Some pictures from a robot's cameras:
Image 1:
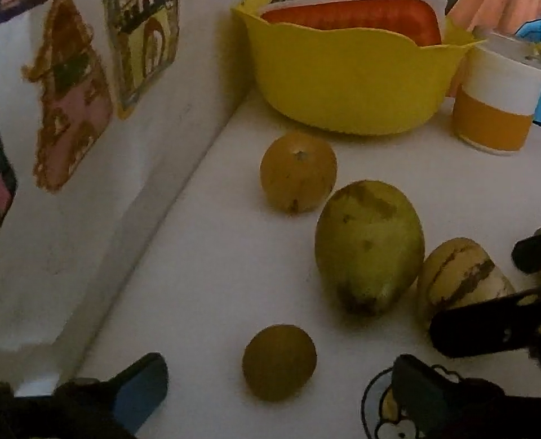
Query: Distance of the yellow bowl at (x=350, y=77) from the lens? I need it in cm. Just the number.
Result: 28.0
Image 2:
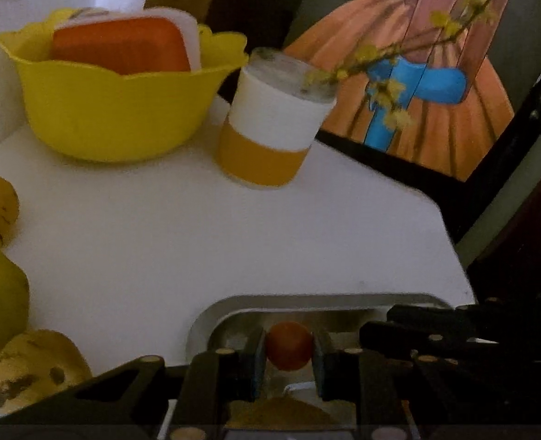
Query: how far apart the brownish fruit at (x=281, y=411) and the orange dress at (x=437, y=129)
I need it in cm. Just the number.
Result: 76.4
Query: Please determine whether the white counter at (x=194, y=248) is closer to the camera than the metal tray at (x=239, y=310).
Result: No
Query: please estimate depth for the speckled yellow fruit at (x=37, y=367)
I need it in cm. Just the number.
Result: 9.9
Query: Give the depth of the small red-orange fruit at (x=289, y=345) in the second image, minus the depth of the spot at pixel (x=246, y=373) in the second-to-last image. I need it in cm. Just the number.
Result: -2.4
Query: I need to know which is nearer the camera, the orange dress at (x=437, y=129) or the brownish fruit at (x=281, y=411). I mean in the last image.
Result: brownish fruit
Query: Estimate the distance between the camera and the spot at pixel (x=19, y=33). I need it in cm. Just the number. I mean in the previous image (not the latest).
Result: 8.6
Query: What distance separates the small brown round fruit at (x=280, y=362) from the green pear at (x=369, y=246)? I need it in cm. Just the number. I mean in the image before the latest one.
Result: 5.8
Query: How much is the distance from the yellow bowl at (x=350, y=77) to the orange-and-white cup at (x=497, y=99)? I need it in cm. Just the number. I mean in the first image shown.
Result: 14.7
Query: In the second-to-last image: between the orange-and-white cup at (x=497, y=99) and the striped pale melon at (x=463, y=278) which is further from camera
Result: orange-and-white cup
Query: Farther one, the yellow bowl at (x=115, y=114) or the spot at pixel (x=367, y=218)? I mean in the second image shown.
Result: spot at pixel (x=367, y=218)
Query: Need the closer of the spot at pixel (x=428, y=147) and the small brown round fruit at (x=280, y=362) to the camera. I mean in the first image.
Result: small brown round fruit at (x=280, y=362)
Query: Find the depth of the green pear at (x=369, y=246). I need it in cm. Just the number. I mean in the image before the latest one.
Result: 16.5
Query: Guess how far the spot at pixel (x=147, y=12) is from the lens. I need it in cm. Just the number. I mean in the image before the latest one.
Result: 16.6
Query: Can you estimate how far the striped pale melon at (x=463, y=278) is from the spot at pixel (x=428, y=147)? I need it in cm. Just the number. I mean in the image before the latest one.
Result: 21.5
